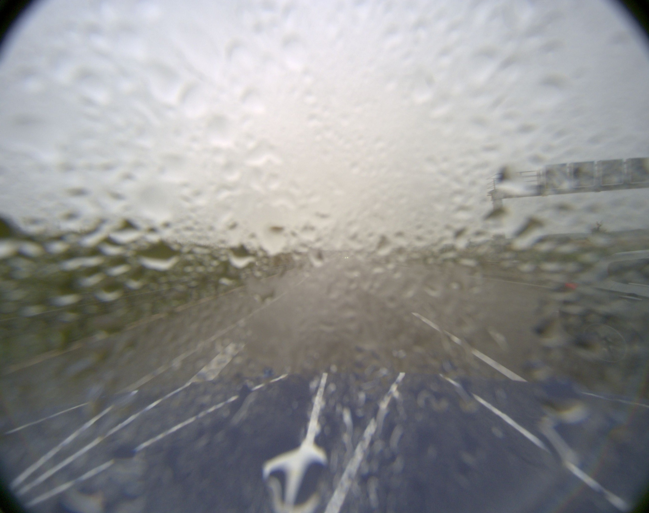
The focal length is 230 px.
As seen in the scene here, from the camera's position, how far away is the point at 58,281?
8.39 m

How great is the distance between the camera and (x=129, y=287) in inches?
406

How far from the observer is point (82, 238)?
12.0 meters

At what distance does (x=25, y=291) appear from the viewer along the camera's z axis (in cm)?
724

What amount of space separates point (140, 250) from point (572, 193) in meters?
28.3

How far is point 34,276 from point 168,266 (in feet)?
21.7

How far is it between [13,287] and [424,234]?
39.1 ft

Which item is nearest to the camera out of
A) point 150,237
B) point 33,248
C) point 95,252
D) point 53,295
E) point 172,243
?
point 53,295

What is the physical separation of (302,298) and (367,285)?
4.96 meters

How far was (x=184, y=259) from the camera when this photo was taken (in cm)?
1742

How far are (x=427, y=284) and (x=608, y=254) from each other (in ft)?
22.7

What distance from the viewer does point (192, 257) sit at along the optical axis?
61.4ft

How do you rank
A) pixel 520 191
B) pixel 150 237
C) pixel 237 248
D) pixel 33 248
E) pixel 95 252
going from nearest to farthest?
pixel 33 248
pixel 95 252
pixel 520 191
pixel 150 237
pixel 237 248

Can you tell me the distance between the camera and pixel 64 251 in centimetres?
1025

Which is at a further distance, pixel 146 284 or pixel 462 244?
pixel 146 284

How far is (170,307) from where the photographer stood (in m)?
8.50

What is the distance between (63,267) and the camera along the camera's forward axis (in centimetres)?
931

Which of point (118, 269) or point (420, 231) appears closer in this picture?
point (420, 231)

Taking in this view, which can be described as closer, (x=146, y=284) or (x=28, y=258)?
(x=28, y=258)

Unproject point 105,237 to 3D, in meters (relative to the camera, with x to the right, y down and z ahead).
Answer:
(-13.31, -1.28, 13.79)

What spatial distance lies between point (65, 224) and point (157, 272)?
176 inches

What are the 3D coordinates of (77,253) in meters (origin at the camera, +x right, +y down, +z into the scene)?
(-11.56, -0.26, 10.60)

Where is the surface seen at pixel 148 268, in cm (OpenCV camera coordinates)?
(-1018, 53, 1309)
